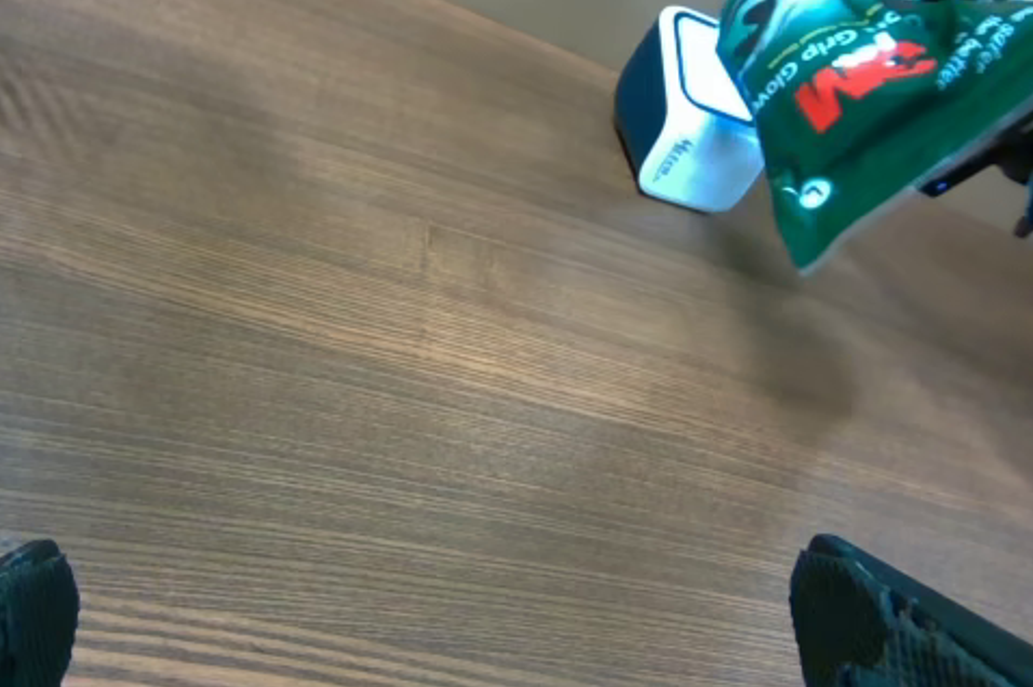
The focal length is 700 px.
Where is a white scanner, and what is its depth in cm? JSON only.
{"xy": [688, 135], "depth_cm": 46.2}
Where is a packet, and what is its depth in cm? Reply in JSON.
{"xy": [869, 81], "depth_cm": 33.0}
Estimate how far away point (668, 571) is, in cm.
30.5
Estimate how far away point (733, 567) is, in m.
0.320
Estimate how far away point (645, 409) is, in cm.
36.2
